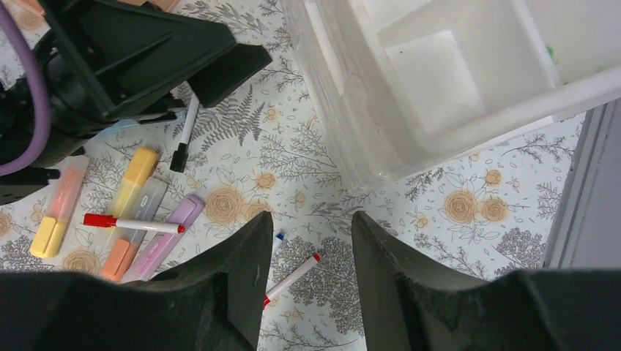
[request] To make the orange highlighter located at 53,227's bounding box enclose the pink highlighter located at 184,216 as well, do you extend it on the right or left side?
[reply] Right
[request] On a mirror-reversed display of this view, which side of the orange highlighter located at 53,227 would the pink highlighter located at 184,216 show up on, left or right?
[reply] Left
[request] Suppose the image is rotated 180 degrees. Which of the yellow cap located at 145,156 or the orange highlighter located at 53,227 would end up nearer the bottom edge?
[reply] The yellow cap
